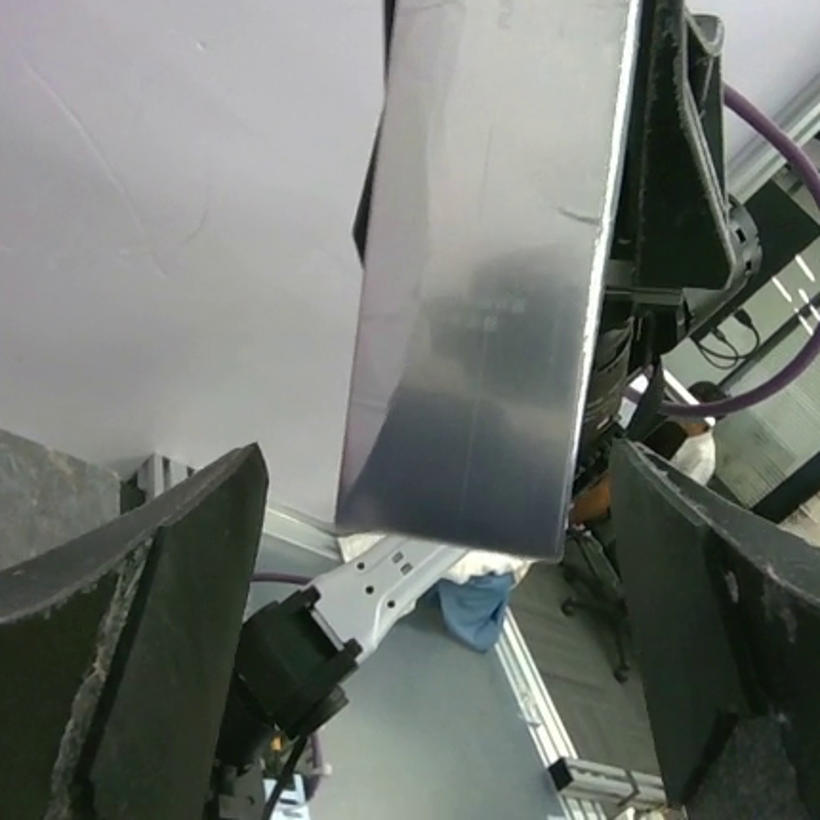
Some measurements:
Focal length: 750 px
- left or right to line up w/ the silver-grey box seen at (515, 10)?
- Right.
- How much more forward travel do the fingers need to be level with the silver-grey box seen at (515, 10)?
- 3.2 cm.
